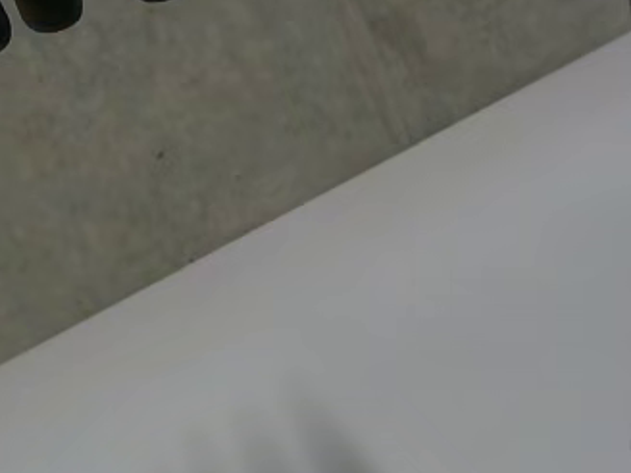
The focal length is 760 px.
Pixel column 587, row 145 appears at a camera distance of 22 in.
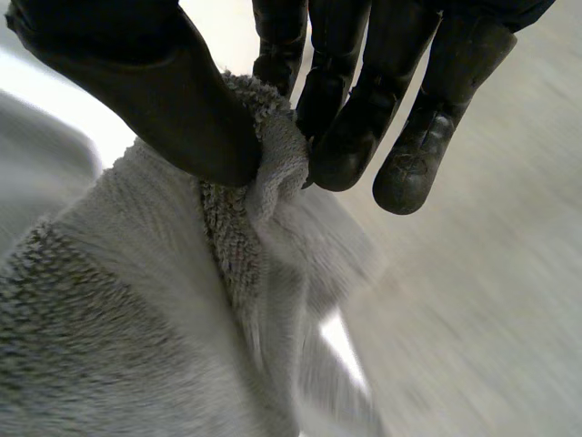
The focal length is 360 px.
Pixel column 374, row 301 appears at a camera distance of 25 in.
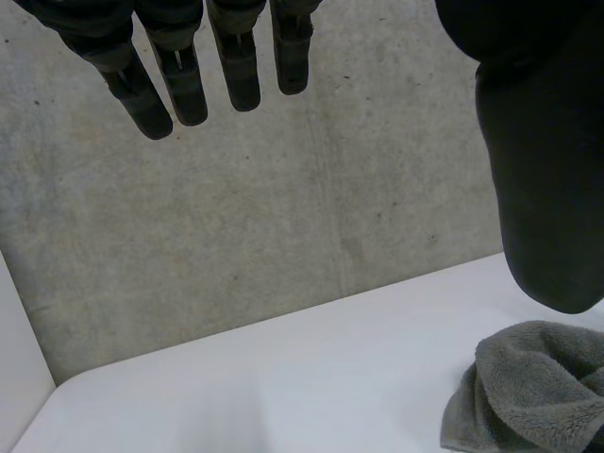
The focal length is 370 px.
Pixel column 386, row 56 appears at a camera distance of 27 in.
